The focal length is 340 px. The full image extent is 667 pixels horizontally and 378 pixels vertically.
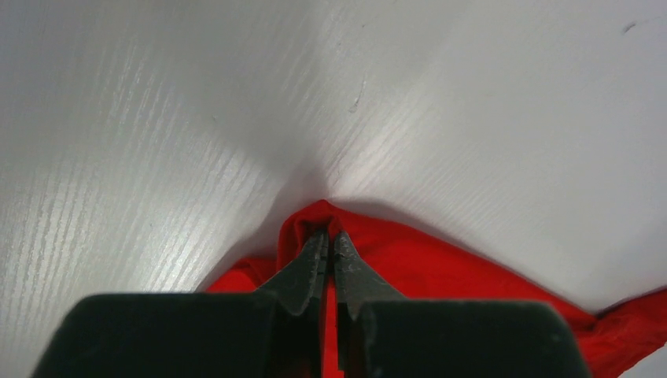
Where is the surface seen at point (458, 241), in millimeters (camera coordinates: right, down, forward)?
(74, 29, 204)

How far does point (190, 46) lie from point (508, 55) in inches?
4.62

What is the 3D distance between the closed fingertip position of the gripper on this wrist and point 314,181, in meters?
0.025

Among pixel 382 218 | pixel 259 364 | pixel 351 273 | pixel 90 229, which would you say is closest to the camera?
pixel 259 364

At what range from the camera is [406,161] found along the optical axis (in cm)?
15.5

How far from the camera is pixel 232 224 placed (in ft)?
0.516

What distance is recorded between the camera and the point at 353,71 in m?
0.123

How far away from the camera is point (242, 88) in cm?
11.9

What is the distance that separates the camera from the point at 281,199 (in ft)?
0.505

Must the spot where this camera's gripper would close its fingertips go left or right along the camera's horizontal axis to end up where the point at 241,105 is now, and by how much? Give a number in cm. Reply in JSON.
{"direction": "left", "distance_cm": 3.2}

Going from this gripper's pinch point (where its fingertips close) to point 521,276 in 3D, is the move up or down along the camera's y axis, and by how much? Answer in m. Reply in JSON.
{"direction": "down", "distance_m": 0.044}

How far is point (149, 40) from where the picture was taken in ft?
0.339

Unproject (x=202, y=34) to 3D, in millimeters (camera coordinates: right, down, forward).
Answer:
(-42, -50, 105)

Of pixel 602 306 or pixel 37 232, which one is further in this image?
pixel 602 306

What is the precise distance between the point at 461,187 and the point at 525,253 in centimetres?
9.7

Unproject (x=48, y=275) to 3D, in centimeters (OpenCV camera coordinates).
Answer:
(-13.2, 3.8, 15.4)

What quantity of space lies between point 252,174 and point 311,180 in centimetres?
2.6

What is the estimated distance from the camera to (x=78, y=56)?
102 mm

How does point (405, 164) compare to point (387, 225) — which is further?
point (387, 225)

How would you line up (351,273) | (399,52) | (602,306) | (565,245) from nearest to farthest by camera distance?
(351,273)
(399,52)
(565,245)
(602,306)

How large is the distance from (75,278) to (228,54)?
131 mm

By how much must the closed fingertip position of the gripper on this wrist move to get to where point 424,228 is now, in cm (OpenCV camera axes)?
(5.2, 0.1, 4.0)

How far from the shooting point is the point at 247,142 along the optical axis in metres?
0.132

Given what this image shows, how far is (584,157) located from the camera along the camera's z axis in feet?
0.590

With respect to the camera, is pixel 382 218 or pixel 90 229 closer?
pixel 90 229

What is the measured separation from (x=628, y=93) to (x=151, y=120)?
0.683ft

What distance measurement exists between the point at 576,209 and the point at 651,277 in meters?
0.177
